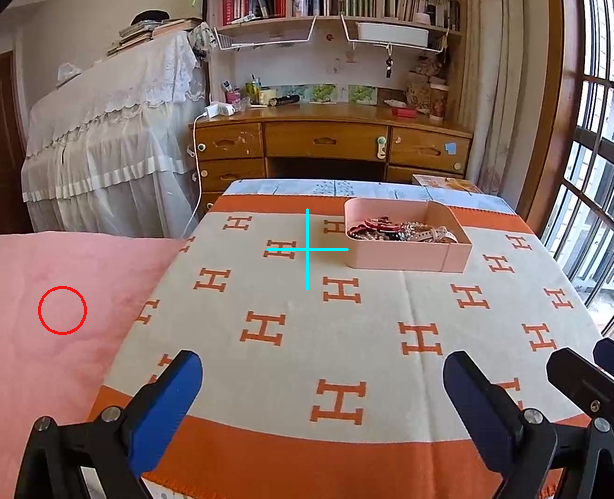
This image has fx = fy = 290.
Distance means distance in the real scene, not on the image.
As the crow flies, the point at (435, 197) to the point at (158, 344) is 583 millimeters.
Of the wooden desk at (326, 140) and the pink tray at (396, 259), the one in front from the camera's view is the pink tray.
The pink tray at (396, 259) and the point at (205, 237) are 309 millimeters apart.
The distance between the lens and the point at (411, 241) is 372 millimeters.
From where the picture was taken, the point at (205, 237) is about 466 millimeters away.
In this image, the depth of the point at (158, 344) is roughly 290 millimeters.
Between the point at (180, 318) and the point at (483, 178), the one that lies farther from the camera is the point at (483, 178).
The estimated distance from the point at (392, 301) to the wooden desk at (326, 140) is 895 millimeters.
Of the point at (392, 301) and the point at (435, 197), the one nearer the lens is the point at (392, 301).
